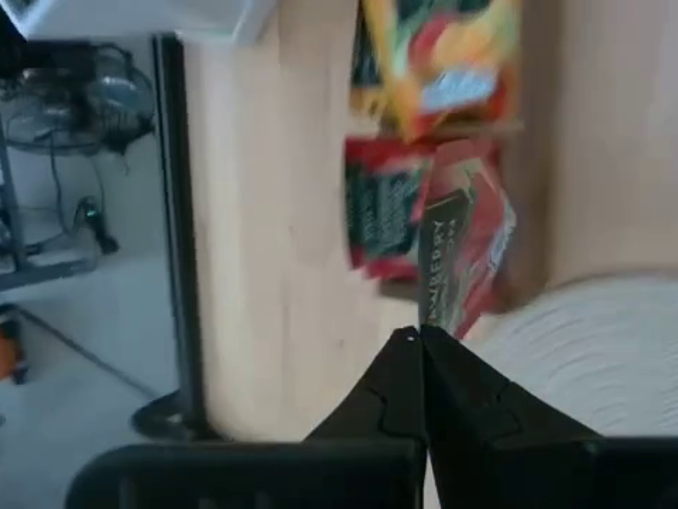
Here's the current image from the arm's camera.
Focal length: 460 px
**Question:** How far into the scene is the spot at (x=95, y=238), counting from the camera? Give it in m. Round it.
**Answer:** Approx. 2.23 m

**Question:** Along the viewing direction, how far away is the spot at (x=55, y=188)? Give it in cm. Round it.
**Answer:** Approx. 235 cm

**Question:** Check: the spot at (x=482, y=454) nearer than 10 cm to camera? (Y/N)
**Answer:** Y

